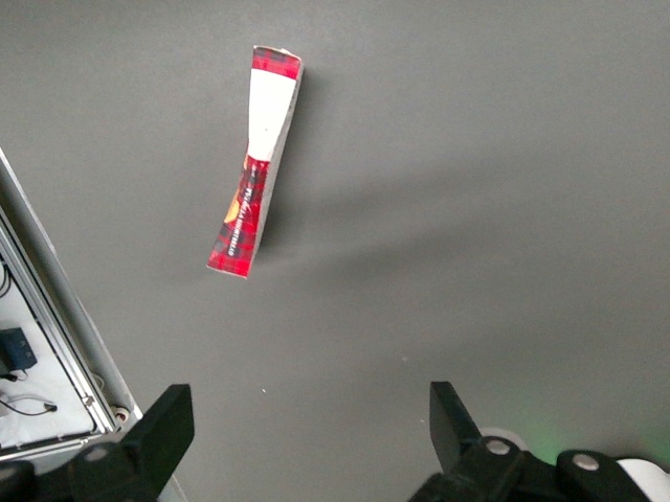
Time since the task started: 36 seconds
- Say the depth of point column 361, row 360. Roughly is fine. Say it as you would aloud.
- five hundred sixty-eight millimetres
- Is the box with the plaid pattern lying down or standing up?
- It is lying down on the grey surface.
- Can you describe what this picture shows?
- A narrow red plaid and white box lies on a plain grey surface, with black gripper parts along the bottom and a metal-framed section holding cables at the left.
- If I'm looking through this camera, how far away is point column 516, row 276? Roughly is fine. Say it as you would aloud.
- five hundred twenty-eight millimetres
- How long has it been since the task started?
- 36 seconds
- Is the point @ column 269, row 110 more in the foreground than point column 101, row 256? Reply YES or NO.
- YES
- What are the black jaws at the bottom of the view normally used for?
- Gripping and picking up objects
